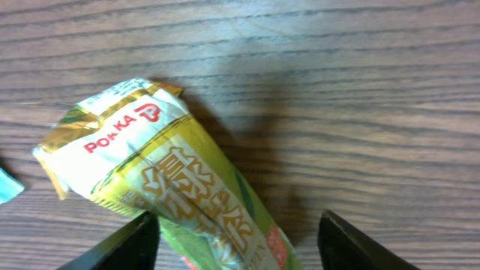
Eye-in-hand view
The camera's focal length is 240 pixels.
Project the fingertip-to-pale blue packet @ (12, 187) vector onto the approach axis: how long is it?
4.3 cm or so.
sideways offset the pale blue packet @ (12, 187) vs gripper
13.3 cm left, approximately.
